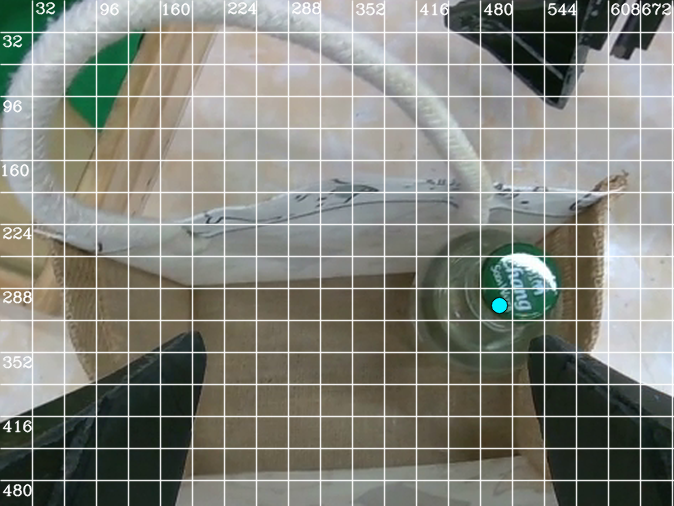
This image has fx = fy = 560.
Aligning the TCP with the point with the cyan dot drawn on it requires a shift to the right.
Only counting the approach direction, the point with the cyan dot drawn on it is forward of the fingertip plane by 0.028 m.
